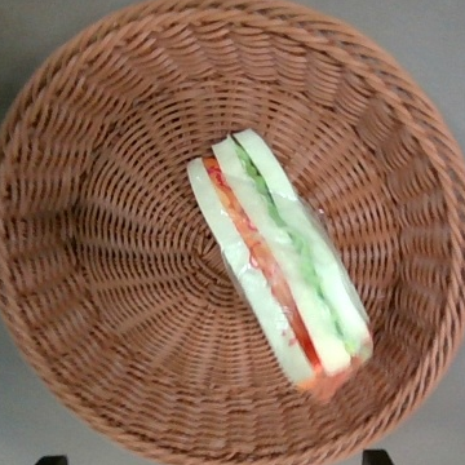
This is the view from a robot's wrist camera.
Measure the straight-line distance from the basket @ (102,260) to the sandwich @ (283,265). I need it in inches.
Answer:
6.2
